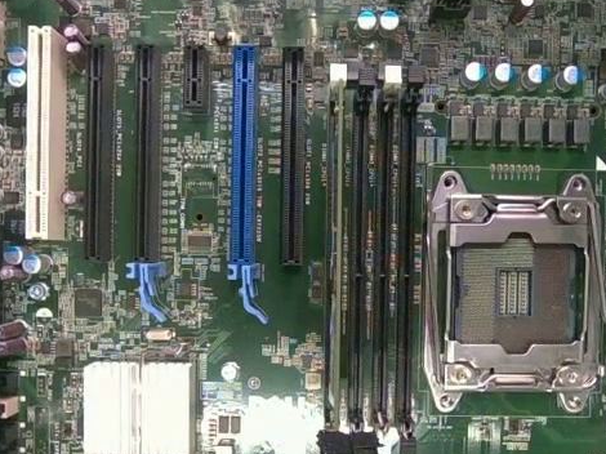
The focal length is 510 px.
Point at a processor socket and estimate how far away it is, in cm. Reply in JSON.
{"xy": [516, 315], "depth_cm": 21.7}
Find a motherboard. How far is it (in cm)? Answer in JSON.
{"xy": [393, 195], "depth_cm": 21.8}
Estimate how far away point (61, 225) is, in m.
0.213
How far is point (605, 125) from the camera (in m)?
0.219
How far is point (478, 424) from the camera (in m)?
0.220
